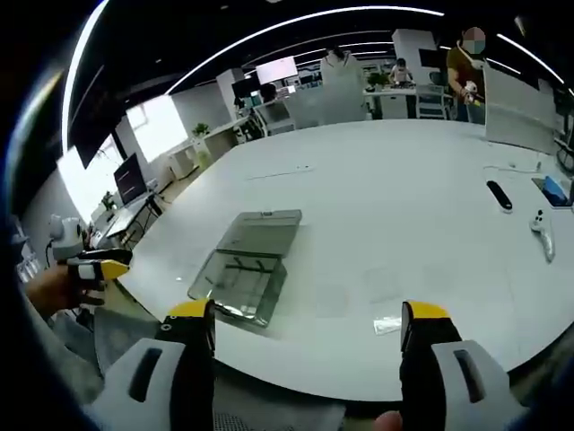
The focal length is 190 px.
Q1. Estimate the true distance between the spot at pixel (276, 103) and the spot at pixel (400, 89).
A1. Best guess: 213.1 cm.

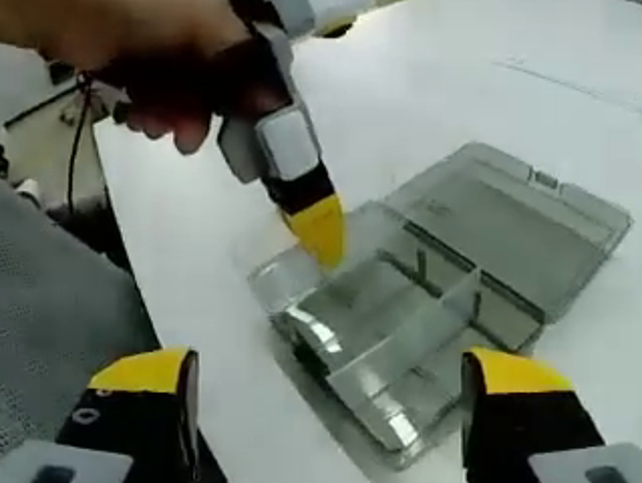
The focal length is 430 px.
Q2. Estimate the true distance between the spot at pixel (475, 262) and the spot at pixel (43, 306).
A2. Best guess: 31.1 cm.

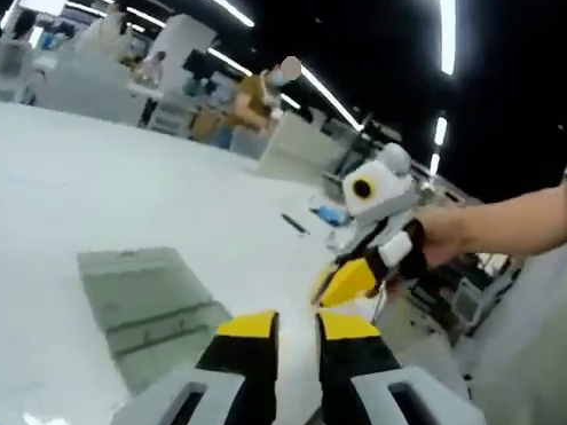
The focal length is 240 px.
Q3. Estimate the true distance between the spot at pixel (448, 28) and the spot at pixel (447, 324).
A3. Best guess: 306.1 cm.

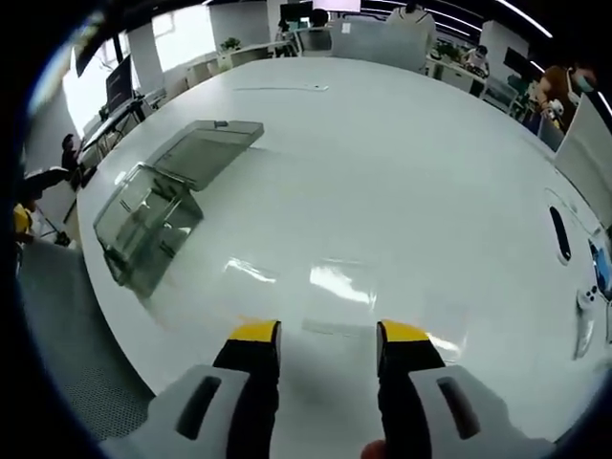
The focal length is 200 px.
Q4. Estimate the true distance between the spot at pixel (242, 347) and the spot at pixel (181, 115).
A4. Best guess: 62.0 cm.

